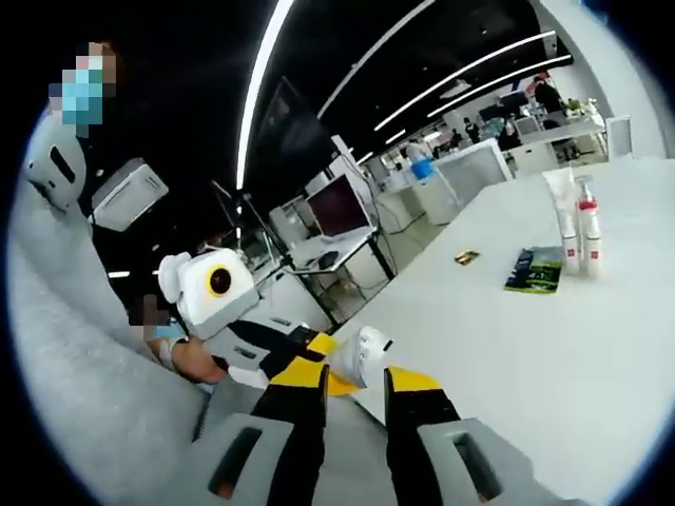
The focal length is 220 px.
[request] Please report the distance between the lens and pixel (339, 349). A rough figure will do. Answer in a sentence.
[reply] I'd say 13 cm.
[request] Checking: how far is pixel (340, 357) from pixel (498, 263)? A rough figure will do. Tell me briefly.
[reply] Best guess: 47 cm.
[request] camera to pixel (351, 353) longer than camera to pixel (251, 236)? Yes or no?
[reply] No.
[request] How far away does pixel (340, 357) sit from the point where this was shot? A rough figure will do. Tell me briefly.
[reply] Maybe 13 cm.
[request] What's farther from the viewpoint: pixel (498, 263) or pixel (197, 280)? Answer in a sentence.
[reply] That's pixel (498, 263).
